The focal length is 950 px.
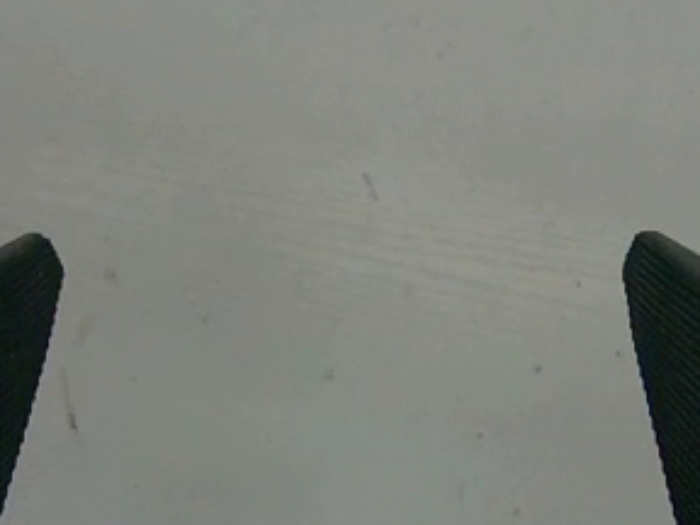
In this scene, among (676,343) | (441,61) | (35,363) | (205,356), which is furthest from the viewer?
(441,61)

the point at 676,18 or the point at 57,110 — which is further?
the point at 676,18

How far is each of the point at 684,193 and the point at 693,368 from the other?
0.312 meters

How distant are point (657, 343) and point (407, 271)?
0.830 ft

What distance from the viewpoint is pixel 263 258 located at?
380mm

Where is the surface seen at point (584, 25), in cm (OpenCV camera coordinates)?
(10.6, -10.7, 41.6)

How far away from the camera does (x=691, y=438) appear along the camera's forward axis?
0.406ft

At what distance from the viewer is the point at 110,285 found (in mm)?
370

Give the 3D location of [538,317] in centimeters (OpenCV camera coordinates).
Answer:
(7.8, 2.2, 39.3)

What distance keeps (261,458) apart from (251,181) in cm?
10.7

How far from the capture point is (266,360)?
375mm

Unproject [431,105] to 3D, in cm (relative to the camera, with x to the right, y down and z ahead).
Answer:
(3.5, -6.7, 40.0)

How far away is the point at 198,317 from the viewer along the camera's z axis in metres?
0.374

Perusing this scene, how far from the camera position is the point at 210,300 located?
375 mm

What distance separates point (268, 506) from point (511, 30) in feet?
0.730

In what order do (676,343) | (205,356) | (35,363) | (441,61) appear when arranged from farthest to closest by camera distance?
(441,61) → (205,356) → (35,363) → (676,343)

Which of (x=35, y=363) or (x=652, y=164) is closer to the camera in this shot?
(x=35, y=363)

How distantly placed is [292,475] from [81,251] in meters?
0.118

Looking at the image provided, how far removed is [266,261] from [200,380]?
0.052 metres

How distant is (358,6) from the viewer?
40.1cm

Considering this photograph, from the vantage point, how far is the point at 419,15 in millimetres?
404

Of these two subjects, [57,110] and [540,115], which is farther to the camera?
[540,115]

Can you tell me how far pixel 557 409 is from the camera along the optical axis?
1.279ft
